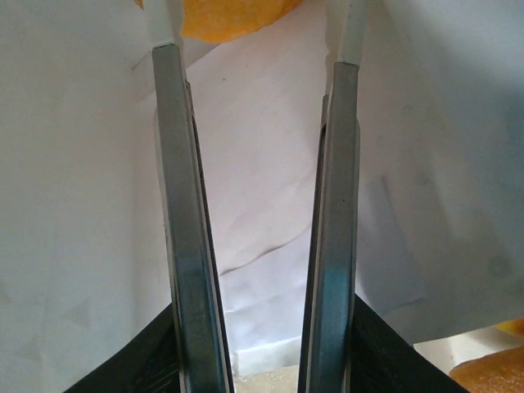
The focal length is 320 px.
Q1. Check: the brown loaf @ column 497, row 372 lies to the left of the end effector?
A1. no

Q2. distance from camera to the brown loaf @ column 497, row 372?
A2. From the lens, the brown loaf @ column 497, row 372 is about 13.0 cm away.

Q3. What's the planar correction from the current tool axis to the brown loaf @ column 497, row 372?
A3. To line the gripper up with the brown loaf @ column 497, row 372 in its own frame, it should move 9.4 cm right and 5.1 cm down.

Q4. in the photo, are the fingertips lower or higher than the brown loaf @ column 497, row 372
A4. The fingertips are higher in the photo.

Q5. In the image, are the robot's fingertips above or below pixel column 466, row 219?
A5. The robot's fingertips appear below pixel column 466, row 219 in the image.

